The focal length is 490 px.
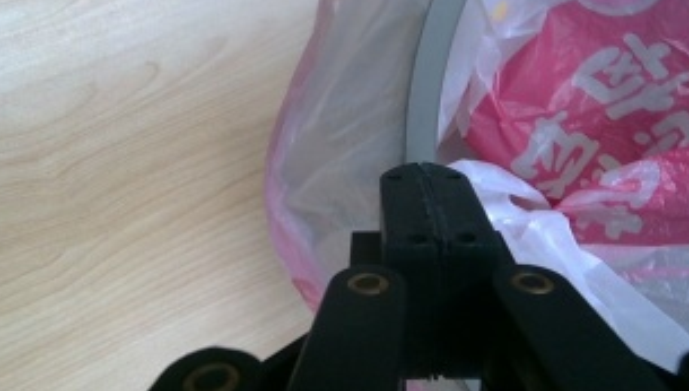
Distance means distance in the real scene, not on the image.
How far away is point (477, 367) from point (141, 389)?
337 millimetres

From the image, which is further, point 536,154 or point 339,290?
point 536,154

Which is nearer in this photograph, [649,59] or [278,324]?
[649,59]

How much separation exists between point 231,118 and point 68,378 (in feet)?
0.688

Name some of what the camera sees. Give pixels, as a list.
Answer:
- grey ring (434, 77)

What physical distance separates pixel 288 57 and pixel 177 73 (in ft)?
0.257

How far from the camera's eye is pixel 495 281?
0.075m

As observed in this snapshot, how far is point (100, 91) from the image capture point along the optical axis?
338mm

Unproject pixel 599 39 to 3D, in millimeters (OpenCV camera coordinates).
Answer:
(118, -72, 217)

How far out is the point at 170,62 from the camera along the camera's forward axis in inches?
13.59

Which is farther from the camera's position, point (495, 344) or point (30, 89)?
point (30, 89)

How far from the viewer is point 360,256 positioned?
94 millimetres

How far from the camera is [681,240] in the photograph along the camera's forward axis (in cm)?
20.8

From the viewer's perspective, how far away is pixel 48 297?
34.1 cm

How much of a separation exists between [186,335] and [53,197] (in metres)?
0.130

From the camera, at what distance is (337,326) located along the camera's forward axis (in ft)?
0.207

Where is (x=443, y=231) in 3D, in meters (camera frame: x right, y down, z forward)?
(0.017, 0.006, 0.084)

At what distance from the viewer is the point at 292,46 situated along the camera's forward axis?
36.0 centimetres
